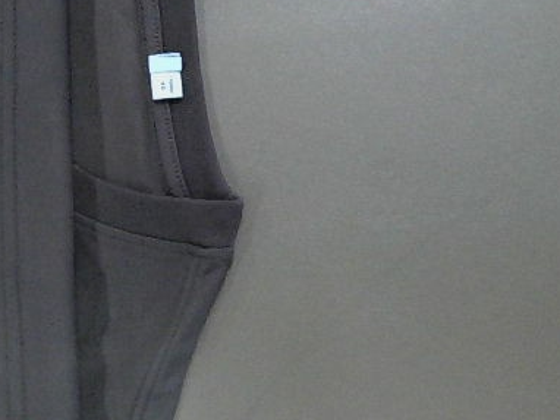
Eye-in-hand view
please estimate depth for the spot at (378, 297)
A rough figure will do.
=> 26 cm
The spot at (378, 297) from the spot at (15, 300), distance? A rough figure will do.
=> 14 cm
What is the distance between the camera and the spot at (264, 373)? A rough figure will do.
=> 26 cm
